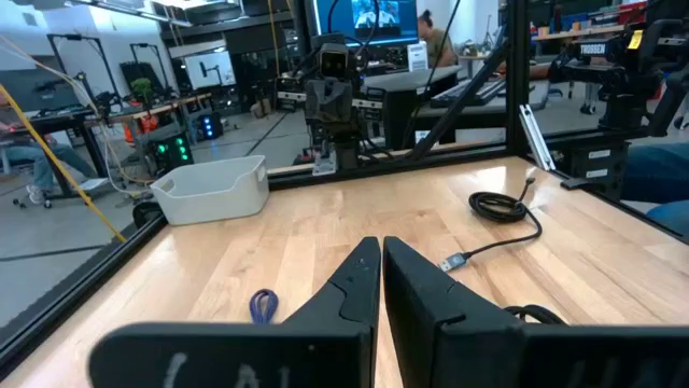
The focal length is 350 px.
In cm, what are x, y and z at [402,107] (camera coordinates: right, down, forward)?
(16.5, -27.1, 105.2)

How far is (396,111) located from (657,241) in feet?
2.518

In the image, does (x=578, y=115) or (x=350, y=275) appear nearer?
(x=350, y=275)

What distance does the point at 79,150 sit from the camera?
164.62 inches

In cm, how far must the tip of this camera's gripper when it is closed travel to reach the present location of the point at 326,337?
7.6

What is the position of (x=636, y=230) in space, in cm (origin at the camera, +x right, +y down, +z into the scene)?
(35.1, 4.0, 41.8)

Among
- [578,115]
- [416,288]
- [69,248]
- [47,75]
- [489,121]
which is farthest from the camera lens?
[578,115]

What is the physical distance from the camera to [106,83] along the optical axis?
180.56 inches

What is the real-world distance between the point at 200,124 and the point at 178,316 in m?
5.414

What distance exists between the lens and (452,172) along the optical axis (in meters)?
0.697

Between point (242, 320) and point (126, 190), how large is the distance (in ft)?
14.168

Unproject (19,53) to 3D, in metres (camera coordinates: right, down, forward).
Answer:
(-3.363, -1.479, 3.560)

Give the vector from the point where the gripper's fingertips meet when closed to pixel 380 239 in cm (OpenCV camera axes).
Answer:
(3.6, 4.0, 37.8)

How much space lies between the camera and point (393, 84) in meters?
1.149

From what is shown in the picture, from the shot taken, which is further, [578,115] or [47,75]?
[578,115]

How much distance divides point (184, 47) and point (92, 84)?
126.6cm

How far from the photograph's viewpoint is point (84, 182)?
13.164ft

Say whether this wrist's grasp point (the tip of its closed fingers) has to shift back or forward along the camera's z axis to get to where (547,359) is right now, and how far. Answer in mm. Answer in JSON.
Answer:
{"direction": "back", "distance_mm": 74}

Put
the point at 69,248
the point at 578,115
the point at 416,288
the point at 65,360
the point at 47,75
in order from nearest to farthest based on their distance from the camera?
1. the point at 416,288
2. the point at 65,360
3. the point at 69,248
4. the point at 47,75
5. the point at 578,115

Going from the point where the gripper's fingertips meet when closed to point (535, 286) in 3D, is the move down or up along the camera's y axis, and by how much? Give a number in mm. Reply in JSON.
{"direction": "down", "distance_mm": 70}

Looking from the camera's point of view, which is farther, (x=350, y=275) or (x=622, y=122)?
(x=622, y=122)

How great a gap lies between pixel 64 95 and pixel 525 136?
459.0cm

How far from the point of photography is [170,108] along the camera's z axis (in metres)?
4.859

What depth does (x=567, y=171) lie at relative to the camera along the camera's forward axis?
2.487ft

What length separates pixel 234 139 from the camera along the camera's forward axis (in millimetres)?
5426

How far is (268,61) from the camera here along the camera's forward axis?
17.014 ft

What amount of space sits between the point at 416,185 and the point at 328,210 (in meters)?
0.176
